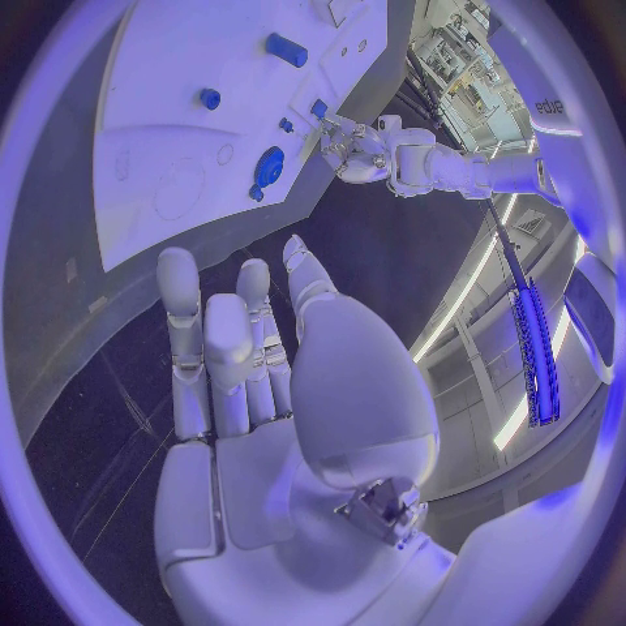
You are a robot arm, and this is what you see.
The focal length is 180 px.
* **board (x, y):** <170, 157>
